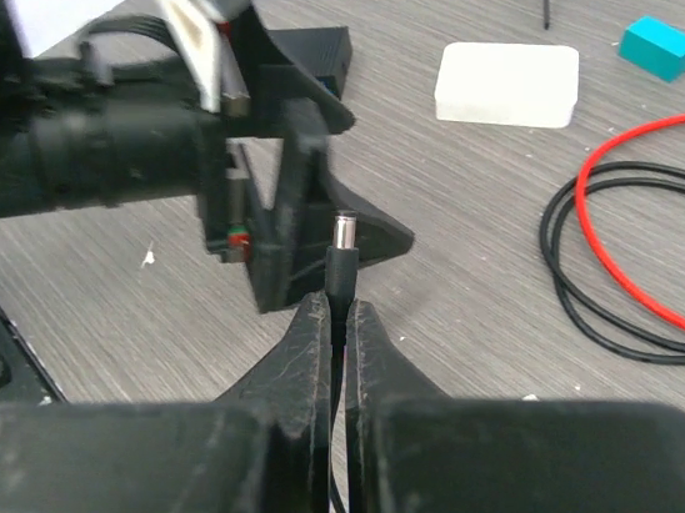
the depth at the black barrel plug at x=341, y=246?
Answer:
13.6 centimeters.
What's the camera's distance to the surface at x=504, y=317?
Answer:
33.1 centimeters.
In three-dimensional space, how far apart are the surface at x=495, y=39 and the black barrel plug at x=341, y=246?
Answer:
40.7 centimeters.
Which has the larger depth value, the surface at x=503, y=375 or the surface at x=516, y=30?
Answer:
The surface at x=516, y=30.
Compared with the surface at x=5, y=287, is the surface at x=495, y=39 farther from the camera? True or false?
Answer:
True.
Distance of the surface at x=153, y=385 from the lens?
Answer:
34.5 centimeters.
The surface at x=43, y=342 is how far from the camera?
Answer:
37.6 centimeters.
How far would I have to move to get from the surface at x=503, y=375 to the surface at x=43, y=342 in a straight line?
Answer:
30.7 centimeters.
